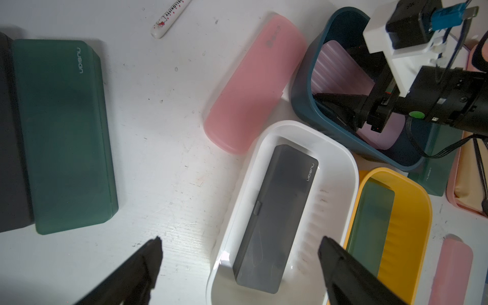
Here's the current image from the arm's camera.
Q: Check whether the black case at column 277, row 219 lies right of the TCP.
A: Yes.
Q: fingertips to the white pen under 50 cm?
A: Yes.
Q: Estimate how much forward motion is left before the fingertips draw even with the black case.
A: 11.7 cm.
